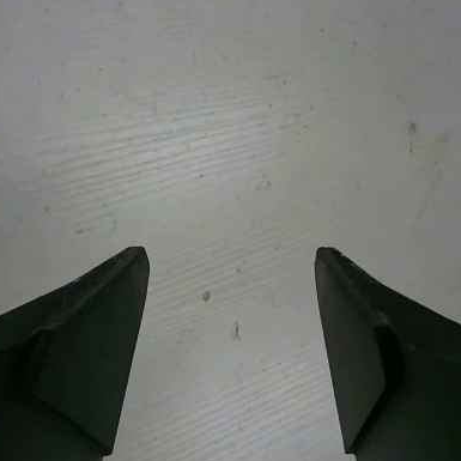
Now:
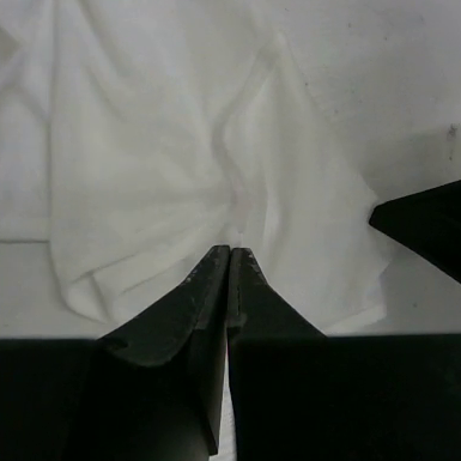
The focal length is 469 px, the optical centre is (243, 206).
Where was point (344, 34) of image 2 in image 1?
[318, 38]
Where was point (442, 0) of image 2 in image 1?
[403, 11]
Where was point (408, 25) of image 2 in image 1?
[374, 32]
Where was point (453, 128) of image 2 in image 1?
[413, 125]
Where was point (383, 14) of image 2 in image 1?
[352, 22]
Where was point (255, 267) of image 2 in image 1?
on the gripper
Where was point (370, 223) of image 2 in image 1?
moved
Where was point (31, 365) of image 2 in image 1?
on the gripper
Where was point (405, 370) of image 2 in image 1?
on the gripper
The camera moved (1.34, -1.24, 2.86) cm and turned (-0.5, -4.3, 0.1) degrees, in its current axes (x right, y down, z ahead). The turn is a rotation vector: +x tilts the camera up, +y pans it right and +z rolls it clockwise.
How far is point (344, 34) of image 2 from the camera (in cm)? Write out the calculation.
Match in image 1: (318, 38)
Lens distortion: small
With the camera's turn undone = (318, 38) rotated by (0.5, 4.3, -0.1) degrees = (355, 31)
Shift in x = 355 - 344 = 11 px
Pixels from centre = 355 - 243 = 112 px
Depth = (focal length * move right - pixels from centre * move ahead) / shift = (469 * 1.34 - 112 * 2.86) / 11 = (628.46 - 320.32) / 11 = 308.14 / 11 = 28.0 cm
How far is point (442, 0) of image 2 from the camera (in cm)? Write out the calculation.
Match in image 1: (403, 11)
Lens distortion: small
With the camera's turn undone = (403, 11) rotated by (0.5, 4.3, -0.1) degrees = (444, 0)
Shift in x = 444 - 442 = 2 px, too small to triangulate
Depth ≈ 32.0 cm
